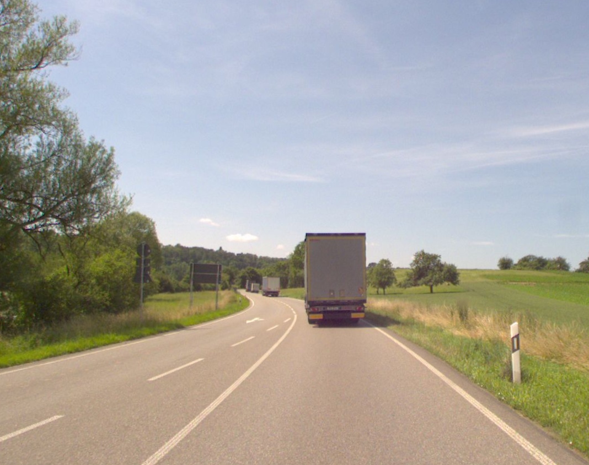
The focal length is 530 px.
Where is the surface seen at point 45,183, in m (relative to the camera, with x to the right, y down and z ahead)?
(-10.93, -2.05, 25.78)

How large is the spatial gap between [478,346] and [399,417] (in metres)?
6.43

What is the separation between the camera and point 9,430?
636cm

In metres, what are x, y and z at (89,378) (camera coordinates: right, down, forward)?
(-3.74, 2.72, 10.22)

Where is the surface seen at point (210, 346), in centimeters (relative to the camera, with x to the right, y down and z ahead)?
(-234, 329, 1557)

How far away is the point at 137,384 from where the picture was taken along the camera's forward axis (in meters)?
9.26

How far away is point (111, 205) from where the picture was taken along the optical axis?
95.6 ft

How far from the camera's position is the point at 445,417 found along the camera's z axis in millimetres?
6050

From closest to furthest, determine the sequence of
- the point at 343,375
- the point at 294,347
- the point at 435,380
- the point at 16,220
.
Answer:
1. the point at 435,380
2. the point at 343,375
3. the point at 294,347
4. the point at 16,220

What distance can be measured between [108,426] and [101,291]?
2961 cm

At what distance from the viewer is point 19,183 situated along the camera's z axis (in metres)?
26.6

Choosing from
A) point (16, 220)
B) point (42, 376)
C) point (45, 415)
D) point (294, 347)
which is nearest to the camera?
point (45, 415)

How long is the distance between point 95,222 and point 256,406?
25.5m

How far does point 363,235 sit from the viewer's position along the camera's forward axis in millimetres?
22174

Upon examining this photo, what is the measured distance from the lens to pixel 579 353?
27.9ft

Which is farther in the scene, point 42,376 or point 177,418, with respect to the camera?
point 42,376

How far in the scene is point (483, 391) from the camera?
7.54 m

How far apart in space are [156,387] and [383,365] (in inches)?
172

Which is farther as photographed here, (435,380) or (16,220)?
(16,220)

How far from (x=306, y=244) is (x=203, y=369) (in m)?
11.3

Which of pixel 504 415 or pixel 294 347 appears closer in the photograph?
pixel 504 415

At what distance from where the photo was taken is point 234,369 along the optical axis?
423 inches

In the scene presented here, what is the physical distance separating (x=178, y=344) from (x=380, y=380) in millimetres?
9270
